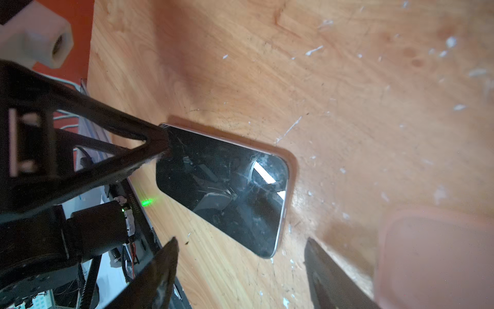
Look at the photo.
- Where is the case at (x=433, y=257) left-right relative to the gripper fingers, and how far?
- The sideways correction needed to align the end effector with the case at (x=433, y=257) is 3.3 in to the right.
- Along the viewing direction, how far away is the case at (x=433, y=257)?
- In this image, the depth of the case at (x=433, y=257) is roughly 2.9 in.
